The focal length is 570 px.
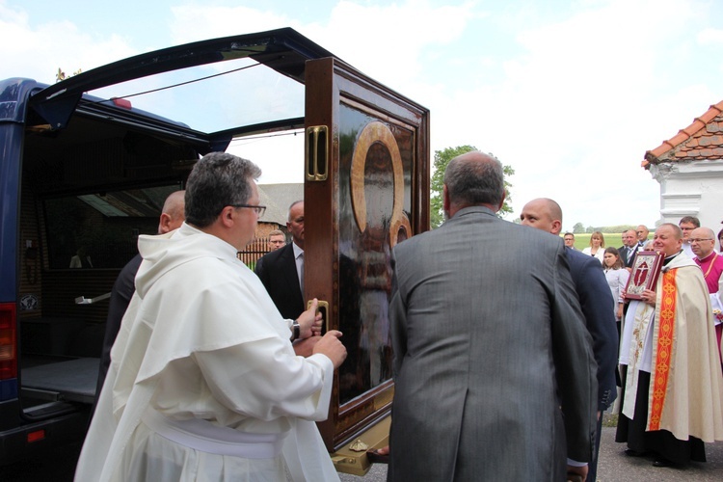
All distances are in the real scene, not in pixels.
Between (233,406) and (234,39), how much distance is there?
1625 millimetres

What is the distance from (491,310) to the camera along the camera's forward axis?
6.17 feet

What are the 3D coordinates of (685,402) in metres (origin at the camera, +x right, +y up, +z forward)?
(2.85, -1.42, 5.00)

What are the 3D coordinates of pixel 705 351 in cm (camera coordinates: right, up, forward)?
(306, -98, 506)

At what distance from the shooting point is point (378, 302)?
114 inches

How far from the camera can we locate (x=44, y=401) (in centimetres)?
417

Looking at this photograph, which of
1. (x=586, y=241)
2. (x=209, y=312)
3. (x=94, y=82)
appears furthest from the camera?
(x=586, y=241)

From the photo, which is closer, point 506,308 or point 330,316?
point 506,308

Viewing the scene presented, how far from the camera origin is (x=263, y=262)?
3.94 meters

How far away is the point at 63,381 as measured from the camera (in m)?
4.27

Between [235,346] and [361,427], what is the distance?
126 centimetres

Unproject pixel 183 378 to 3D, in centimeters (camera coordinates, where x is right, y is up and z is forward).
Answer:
(-55, -42, 175)

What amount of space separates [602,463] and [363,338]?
11.6ft

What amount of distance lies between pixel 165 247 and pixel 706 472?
202 inches

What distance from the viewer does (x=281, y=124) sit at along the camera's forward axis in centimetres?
447

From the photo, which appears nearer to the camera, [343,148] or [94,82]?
[343,148]

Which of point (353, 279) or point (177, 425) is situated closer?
point (177, 425)

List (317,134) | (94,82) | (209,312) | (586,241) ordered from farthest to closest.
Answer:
(586,241) > (94,82) > (317,134) > (209,312)

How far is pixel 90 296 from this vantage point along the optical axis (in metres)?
6.04

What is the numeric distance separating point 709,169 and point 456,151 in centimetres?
2730

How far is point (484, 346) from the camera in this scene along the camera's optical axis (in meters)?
1.86

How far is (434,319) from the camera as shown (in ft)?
6.38

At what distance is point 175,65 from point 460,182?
1666 millimetres
